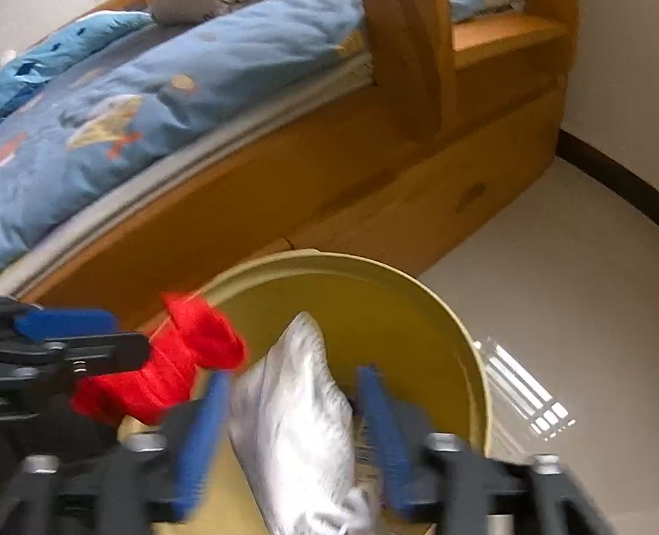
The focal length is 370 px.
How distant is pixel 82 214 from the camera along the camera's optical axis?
282mm

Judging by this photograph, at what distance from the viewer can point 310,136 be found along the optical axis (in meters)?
0.35

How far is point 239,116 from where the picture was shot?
32.2 cm

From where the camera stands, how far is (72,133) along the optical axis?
1.142 ft

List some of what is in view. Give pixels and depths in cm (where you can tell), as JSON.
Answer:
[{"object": "blue quilt", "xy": [149, 121], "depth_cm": 29.8}, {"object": "bin", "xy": [470, 335]}, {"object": "white mask", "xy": [298, 430]}, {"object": "red bag", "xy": [174, 365], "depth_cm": 17.4}]

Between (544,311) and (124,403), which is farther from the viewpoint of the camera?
(544,311)

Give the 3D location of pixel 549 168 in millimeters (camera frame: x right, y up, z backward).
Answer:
(552, 248, -763)

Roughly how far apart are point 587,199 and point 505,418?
0.56 metres

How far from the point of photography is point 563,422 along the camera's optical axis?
430mm

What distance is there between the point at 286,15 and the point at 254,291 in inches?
14.39

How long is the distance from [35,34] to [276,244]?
1.49 metres

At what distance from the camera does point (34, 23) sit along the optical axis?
2.708ft

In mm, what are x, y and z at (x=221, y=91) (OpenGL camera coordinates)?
(-99, 169, -307)

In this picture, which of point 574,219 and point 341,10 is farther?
point 574,219

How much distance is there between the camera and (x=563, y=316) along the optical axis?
1.753 feet

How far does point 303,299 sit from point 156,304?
0.16m

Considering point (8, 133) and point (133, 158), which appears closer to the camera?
point (133, 158)

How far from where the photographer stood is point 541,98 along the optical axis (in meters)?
0.56
